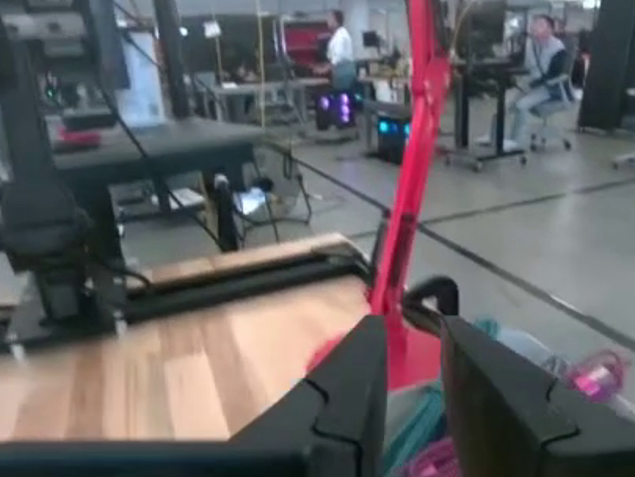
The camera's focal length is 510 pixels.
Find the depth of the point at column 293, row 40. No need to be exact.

508 centimetres

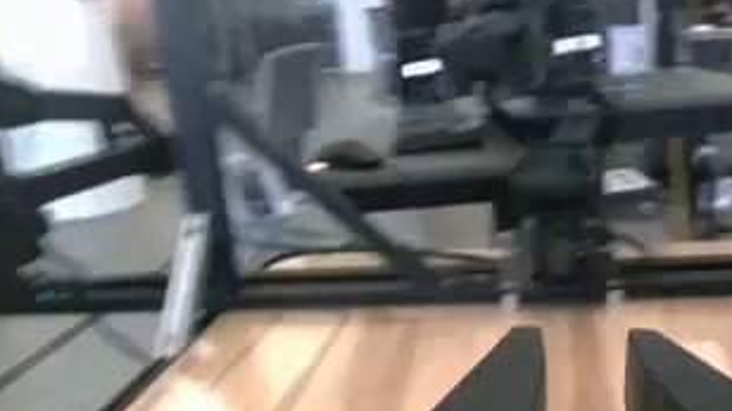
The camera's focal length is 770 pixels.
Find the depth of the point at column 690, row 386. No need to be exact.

8 centimetres

